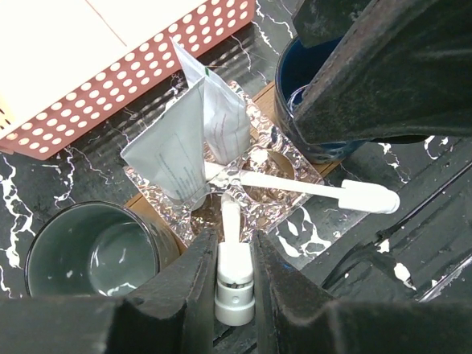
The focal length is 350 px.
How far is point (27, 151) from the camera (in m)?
0.319
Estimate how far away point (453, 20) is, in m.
0.062
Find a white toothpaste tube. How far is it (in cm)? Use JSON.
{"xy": [225, 117], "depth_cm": 18.3}
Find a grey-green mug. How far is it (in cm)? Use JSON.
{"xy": [100, 249], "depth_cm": 29.8}
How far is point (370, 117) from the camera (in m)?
0.085
